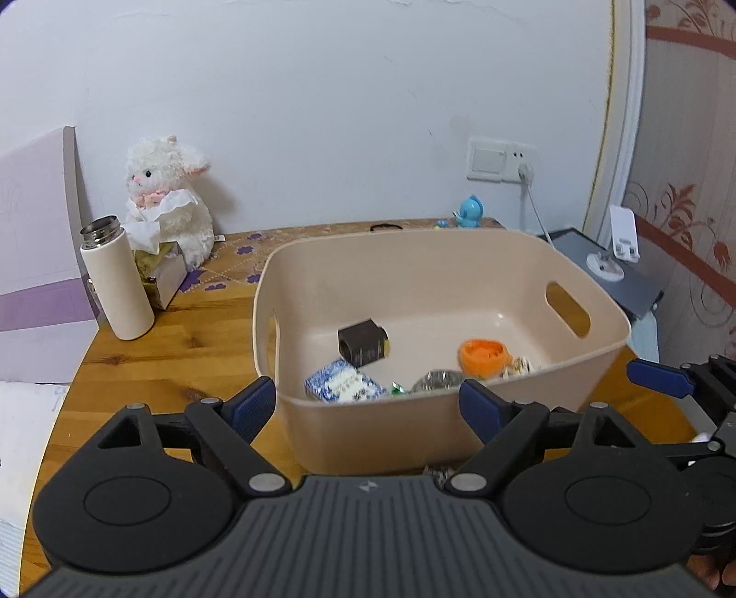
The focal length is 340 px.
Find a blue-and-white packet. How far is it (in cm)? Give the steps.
Position in the image: (342, 387)
Edge pixels: (304, 385), (370, 378)
Size in pixels = sqrt((370 - 304)**2 + (385 - 378)**2) = 66 px
Physical size ~ 6.2 cm
Distance from the camera = focal length * physical size / size in pixels = 340 * 6.2 / 66 = 31.9 cm
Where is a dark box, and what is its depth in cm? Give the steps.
Position in the image: (363, 343)
Edge pixels: (339, 353), (386, 334)
Size in pixels = sqrt((386 - 339)**2 + (353 - 334)**2) = 51 px
Physical size ~ 5.4 cm
Distance from the camera = focal length * physical size / size in pixels = 340 * 5.4 / 51 = 36.0 cm
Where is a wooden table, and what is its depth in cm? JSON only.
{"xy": [152, 368], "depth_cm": 34.3}
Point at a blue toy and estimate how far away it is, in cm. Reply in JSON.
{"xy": [470, 213], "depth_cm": 63.6}
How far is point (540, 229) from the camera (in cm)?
80.3
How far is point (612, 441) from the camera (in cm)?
7.5
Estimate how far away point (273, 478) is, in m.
0.062
